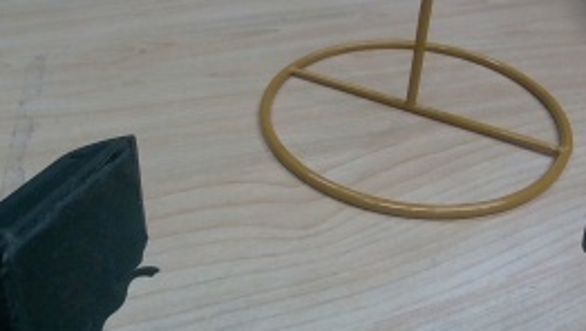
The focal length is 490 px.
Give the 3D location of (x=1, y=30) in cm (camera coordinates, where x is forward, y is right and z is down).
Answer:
(35.3, -20.8, -9.7)

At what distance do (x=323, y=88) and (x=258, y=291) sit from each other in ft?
0.464

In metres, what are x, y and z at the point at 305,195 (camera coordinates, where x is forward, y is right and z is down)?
(0.211, 0.006, 0.013)

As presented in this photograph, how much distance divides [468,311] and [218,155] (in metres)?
0.131

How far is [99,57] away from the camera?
0.317 meters

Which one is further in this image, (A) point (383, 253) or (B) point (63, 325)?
(A) point (383, 253)

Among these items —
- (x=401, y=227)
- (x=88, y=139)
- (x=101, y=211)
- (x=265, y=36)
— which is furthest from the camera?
(x=265, y=36)

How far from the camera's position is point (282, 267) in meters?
0.182

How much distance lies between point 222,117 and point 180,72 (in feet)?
0.191

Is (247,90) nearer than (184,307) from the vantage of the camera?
No

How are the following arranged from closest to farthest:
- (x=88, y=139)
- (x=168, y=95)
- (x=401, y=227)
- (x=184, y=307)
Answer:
(x=184, y=307)
(x=401, y=227)
(x=88, y=139)
(x=168, y=95)

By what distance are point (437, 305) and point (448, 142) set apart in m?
0.097

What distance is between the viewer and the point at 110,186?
0.082 meters

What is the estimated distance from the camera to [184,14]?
0.370 metres

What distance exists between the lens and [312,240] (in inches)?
7.54

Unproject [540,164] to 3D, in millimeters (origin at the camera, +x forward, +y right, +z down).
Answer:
(222, 116, 0)

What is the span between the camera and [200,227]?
199mm

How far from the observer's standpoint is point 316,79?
0.930ft

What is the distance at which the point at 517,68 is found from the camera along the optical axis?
29.5 centimetres

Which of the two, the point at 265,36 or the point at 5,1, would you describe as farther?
the point at 5,1

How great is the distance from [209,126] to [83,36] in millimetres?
152

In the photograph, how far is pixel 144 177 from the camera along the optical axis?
0.731ft

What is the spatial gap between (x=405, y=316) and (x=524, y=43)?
9.50 inches
